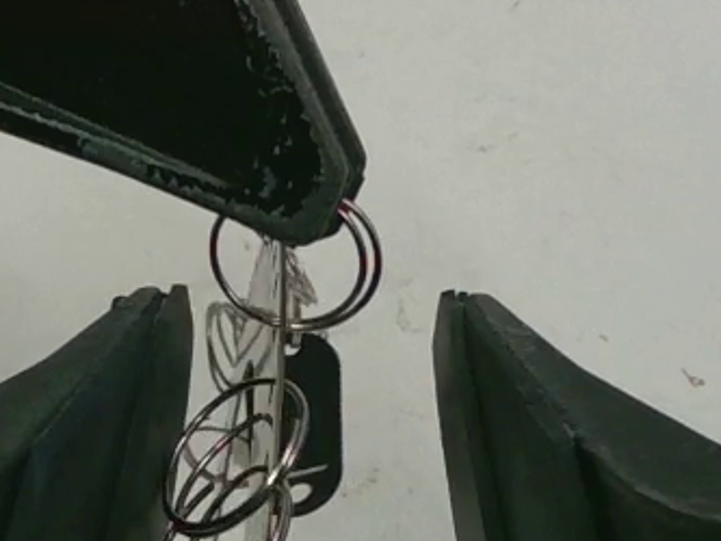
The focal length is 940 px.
Of the two, pixel [89, 252] and pixel [596, 85], which one is farther back?
pixel [596, 85]
What distance separates pixel [384, 74] from the camera (centimetres)?
53.8 cm
Out of pixel [633, 520] and pixel [61, 223], which one is the farther away?
pixel [61, 223]
